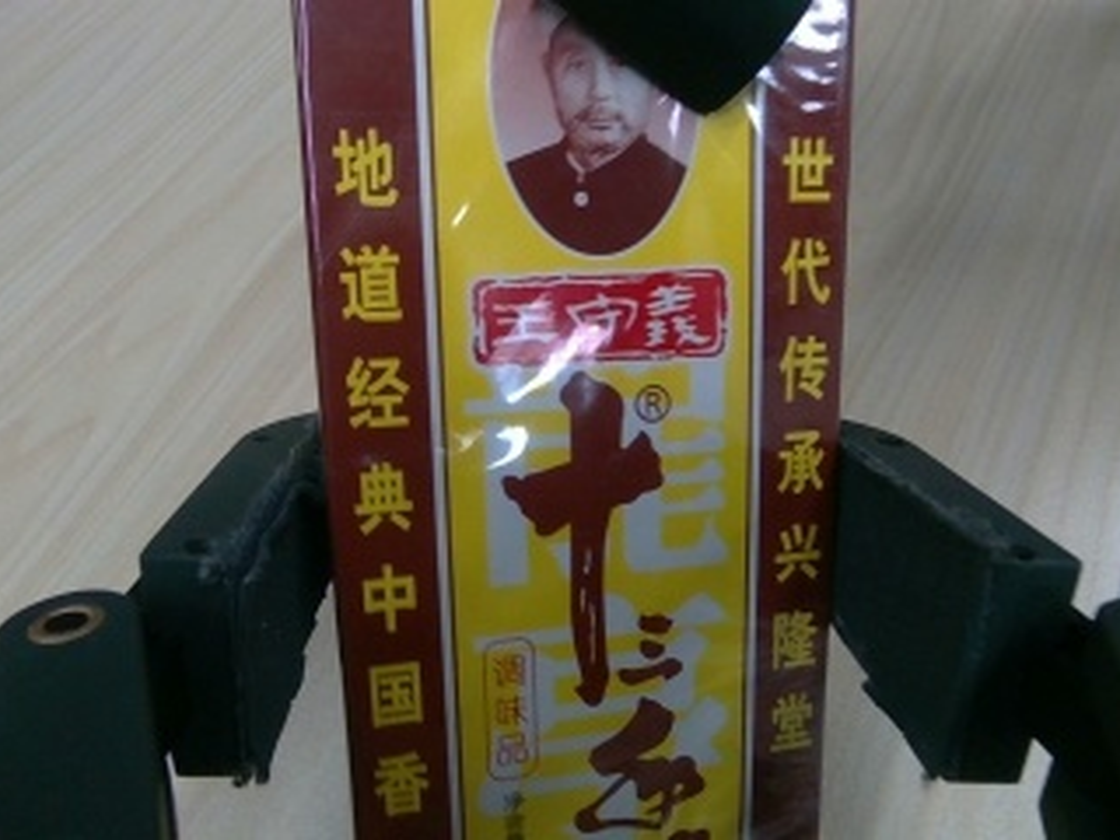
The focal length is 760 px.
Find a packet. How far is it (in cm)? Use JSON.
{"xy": [579, 239], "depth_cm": 7.8}
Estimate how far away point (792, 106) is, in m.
0.077
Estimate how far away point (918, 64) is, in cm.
22.5
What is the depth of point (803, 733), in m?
0.090
